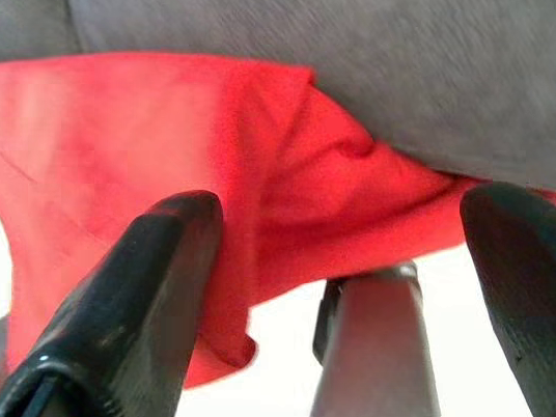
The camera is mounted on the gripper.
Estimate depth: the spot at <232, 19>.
~0.223 metres.
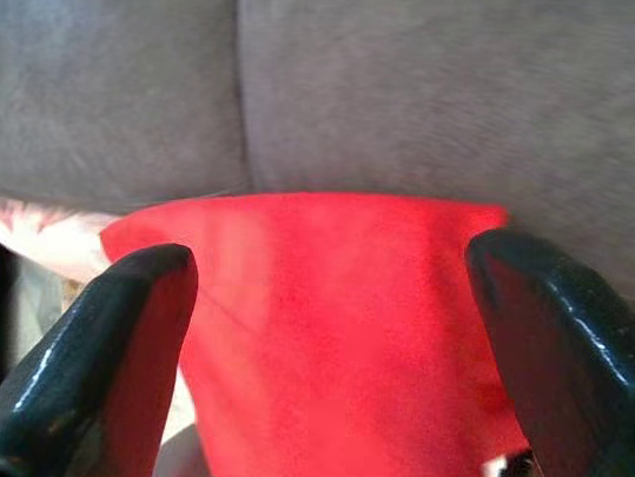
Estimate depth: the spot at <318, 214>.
~0.255 metres.
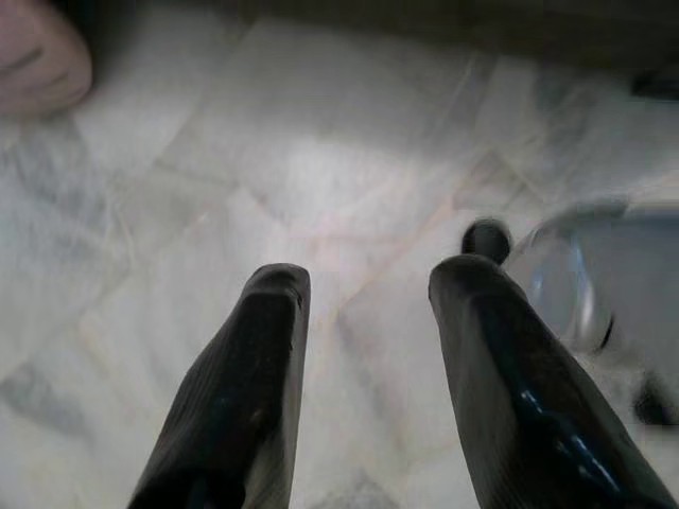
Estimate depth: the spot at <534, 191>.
~0.604 metres.
